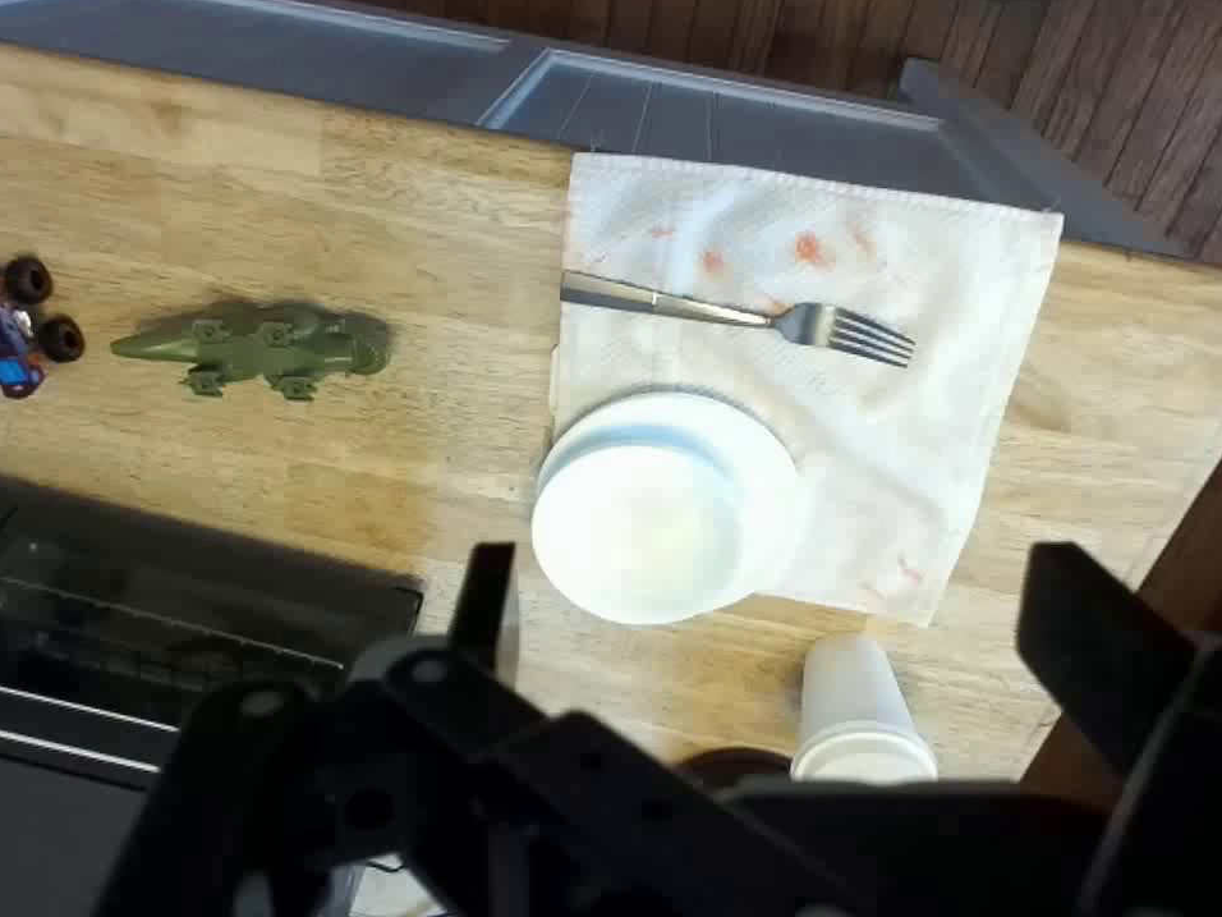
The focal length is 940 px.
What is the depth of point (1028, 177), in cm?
72.7
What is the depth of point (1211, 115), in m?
1.387
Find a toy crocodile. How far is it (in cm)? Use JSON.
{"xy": [286, 343], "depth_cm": 53.7}
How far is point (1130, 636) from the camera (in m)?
0.128
